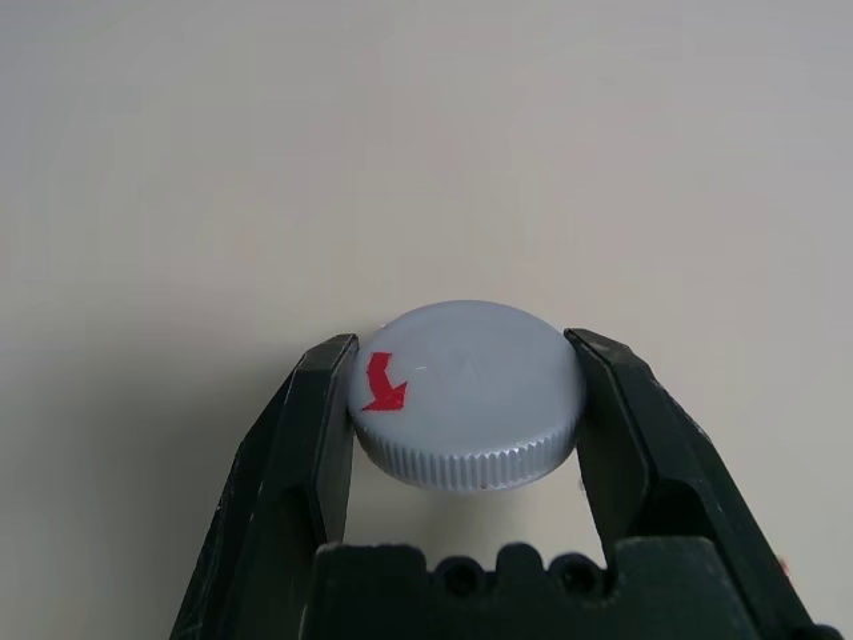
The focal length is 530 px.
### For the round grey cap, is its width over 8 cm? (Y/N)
N

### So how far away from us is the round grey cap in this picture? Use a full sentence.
The distance between the camera and the round grey cap comes out to 10 cm.

